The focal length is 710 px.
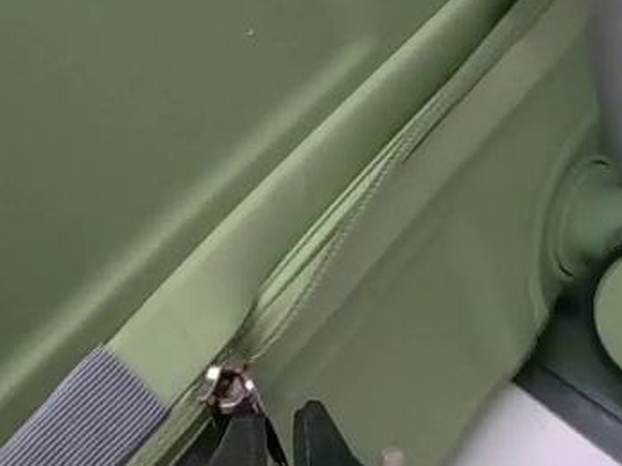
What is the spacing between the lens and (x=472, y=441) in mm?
253

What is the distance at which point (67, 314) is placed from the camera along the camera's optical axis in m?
0.157

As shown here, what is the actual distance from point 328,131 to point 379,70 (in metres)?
0.025

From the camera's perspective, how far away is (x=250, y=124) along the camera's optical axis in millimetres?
180

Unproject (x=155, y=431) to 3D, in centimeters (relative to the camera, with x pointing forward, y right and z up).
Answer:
(13.7, -3.1, -4.0)

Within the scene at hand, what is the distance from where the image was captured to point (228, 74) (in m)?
0.181

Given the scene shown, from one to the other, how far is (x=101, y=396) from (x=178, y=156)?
0.064m

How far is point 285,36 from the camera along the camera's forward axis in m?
0.187

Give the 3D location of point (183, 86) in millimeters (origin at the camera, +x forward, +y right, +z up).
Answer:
(177, -31, 35)

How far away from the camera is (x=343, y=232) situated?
171 mm

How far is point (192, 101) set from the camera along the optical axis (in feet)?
0.580

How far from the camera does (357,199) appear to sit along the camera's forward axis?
0.577 feet

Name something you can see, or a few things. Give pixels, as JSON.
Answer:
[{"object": "metal zipper slider", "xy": [230, 389]}]

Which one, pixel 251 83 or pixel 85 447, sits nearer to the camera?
pixel 85 447

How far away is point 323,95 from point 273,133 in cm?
1.7

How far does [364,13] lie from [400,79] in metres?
0.020
